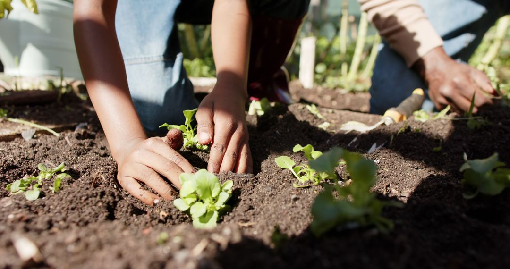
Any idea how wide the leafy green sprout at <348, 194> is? Something like 0.088 m.
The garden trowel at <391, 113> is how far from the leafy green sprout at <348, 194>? ~0.496 m
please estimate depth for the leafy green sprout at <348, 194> About 0.518 m from the camera.
